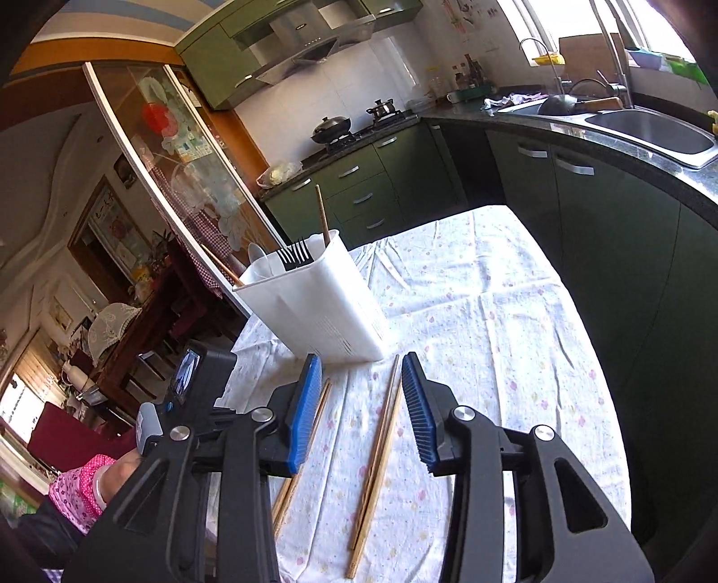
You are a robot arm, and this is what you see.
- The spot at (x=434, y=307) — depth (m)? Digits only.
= 0.355
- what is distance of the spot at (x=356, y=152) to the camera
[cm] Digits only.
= 164.9
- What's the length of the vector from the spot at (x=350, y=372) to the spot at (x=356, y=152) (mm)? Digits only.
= 1674
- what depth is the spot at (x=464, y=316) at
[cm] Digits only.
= 31.8
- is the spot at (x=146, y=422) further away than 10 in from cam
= no
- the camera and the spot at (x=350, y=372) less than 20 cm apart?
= no
